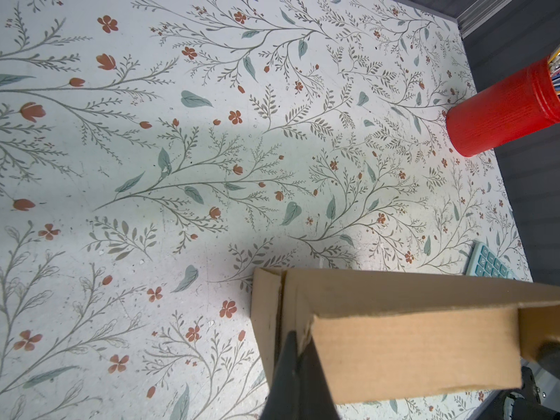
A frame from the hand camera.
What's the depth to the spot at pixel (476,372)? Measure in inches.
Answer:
It's 4.7in away.
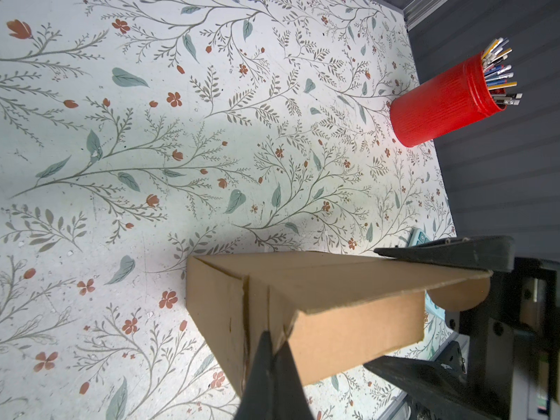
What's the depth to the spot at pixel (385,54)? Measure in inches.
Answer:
It's 20.8in away.
